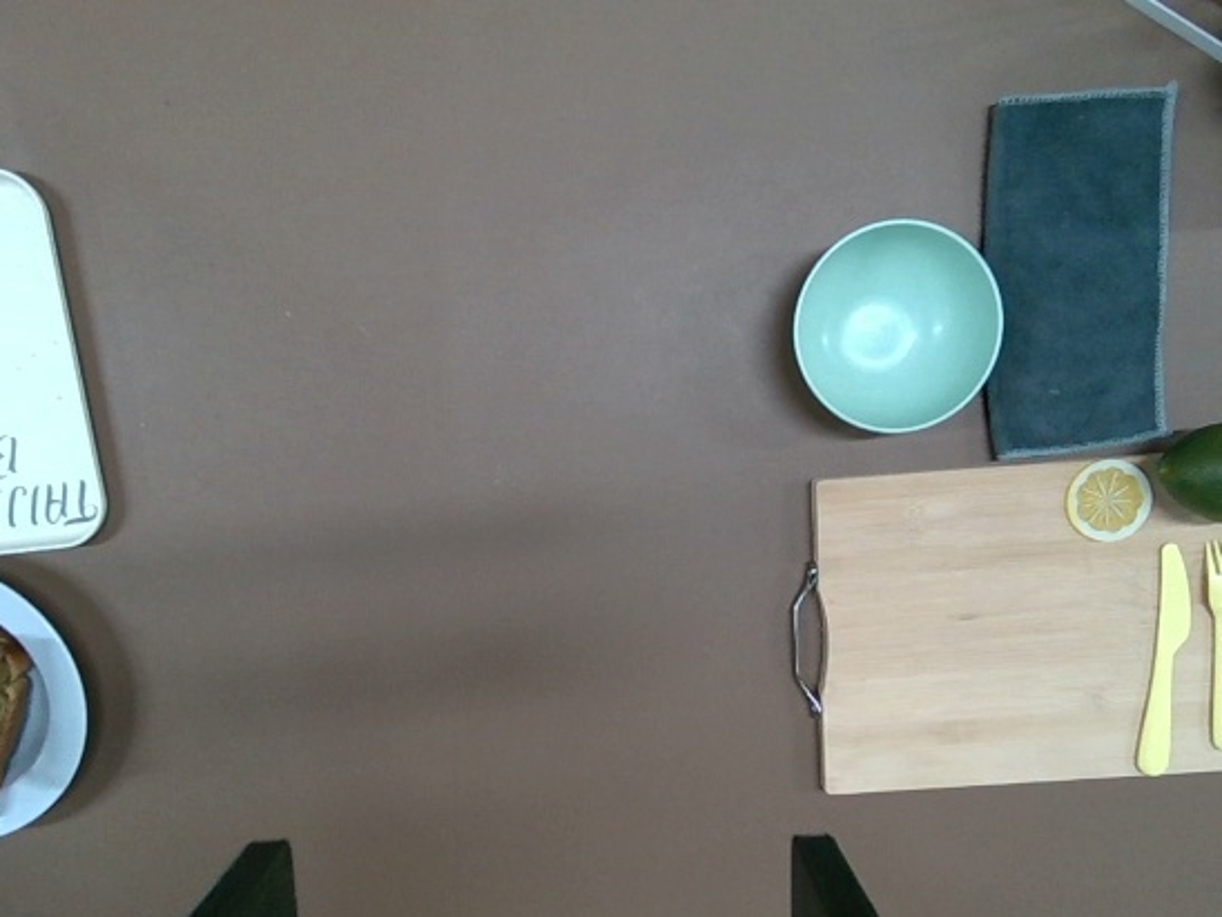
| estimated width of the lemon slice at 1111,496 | 5.9cm. |
